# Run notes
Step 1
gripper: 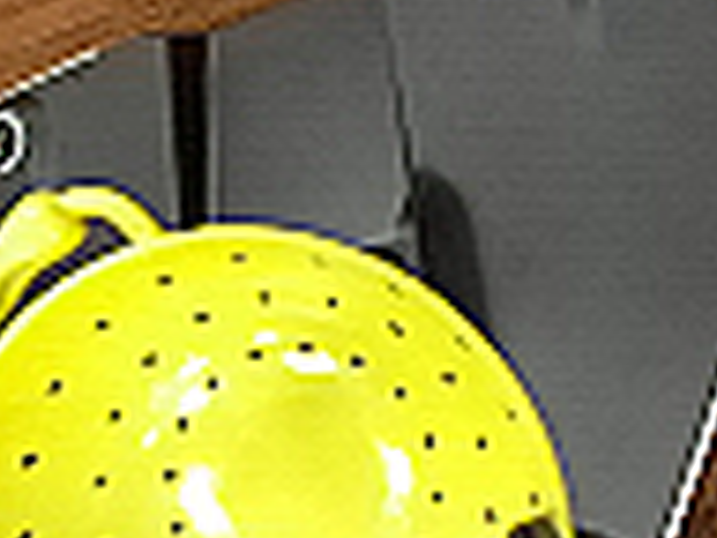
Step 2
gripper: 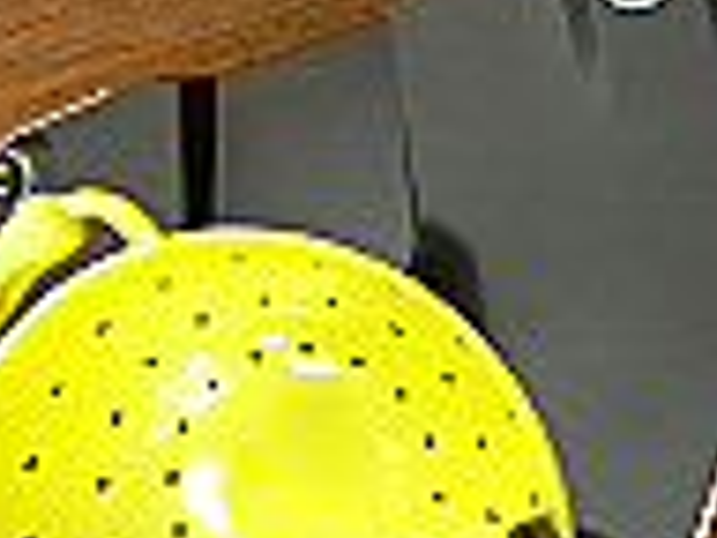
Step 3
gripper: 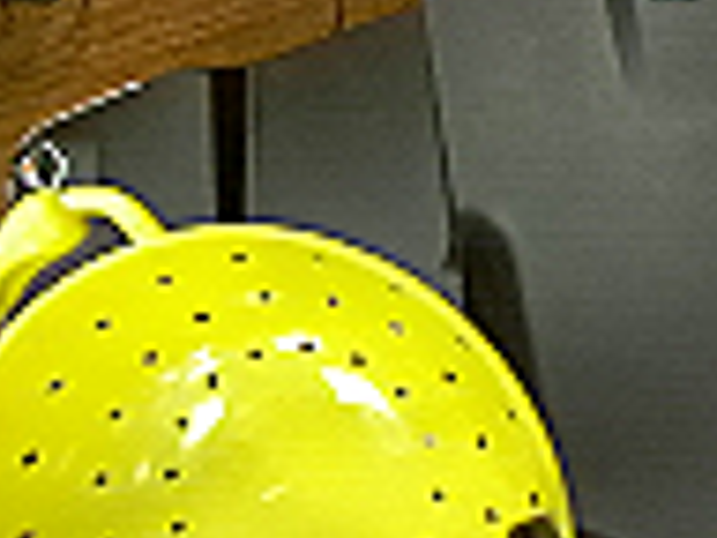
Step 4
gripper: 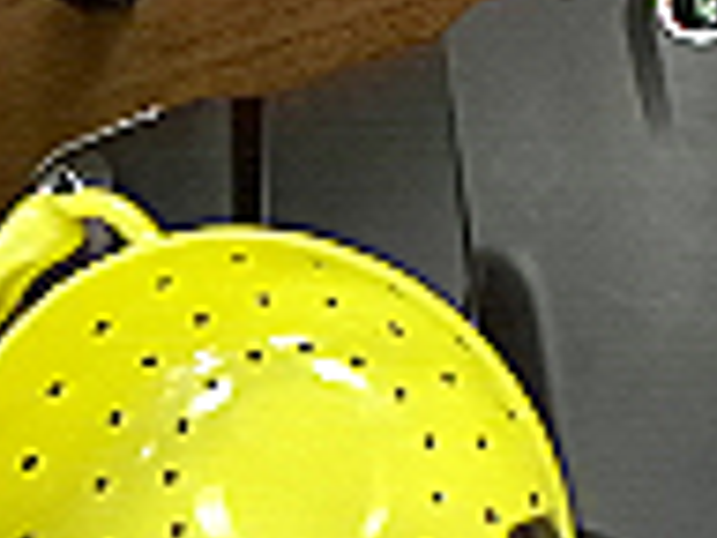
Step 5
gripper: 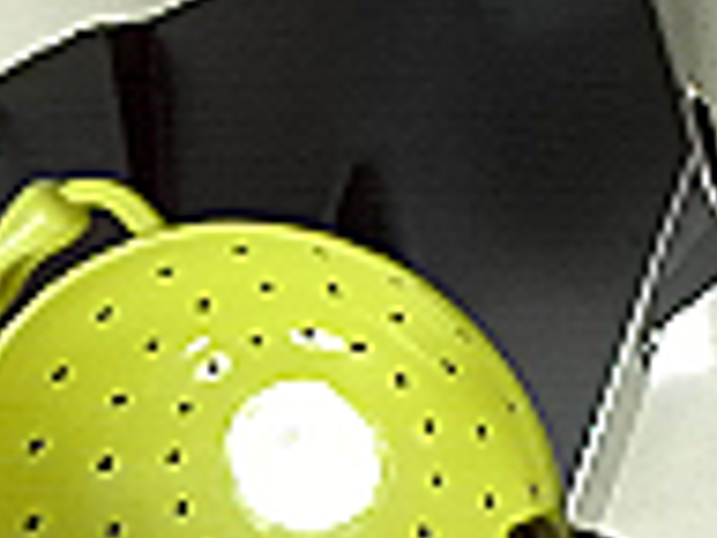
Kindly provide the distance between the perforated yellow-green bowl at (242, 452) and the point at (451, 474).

About 5.0 centimetres

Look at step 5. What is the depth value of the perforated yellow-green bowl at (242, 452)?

About 16.7 centimetres

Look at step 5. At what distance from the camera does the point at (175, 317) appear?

About 15.4 centimetres

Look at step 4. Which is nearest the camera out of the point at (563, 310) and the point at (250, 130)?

The point at (563, 310)

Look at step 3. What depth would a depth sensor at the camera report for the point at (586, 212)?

About 39.6 centimetres

